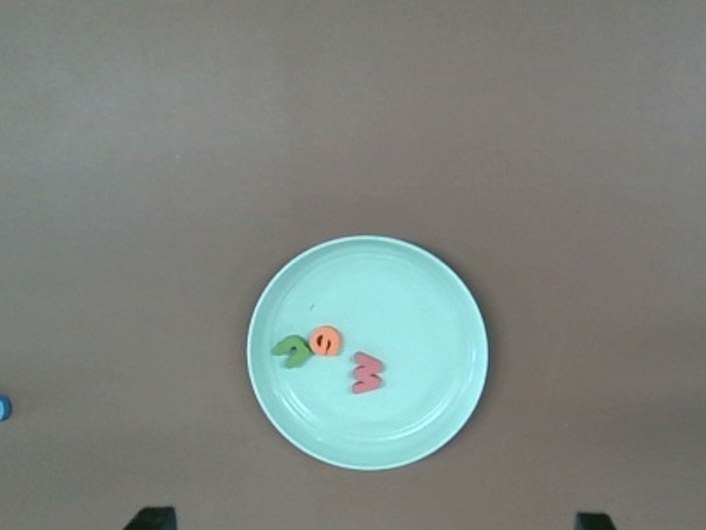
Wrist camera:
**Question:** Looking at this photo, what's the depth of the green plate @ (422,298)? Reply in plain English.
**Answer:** Looking through the camera, the green plate @ (422,298) is about 0.563 meters away.

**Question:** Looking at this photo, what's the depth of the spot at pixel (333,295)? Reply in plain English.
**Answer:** Looking through the camera, the spot at pixel (333,295) is about 0.574 meters away.

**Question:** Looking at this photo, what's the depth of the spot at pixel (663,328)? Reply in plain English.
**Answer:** Looking through the camera, the spot at pixel (663,328) is about 0.544 meters away.

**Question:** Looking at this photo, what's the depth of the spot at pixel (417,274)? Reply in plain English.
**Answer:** Looking through the camera, the spot at pixel (417,274) is about 0.559 meters away.

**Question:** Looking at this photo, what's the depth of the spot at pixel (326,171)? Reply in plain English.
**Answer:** Looking through the camera, the spot at pixel (326,171) is about 0.566 meters away.

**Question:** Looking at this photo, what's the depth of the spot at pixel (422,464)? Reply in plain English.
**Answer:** Looking through the camera, the spot at pixel (422,464) is about 0.587 meters away.

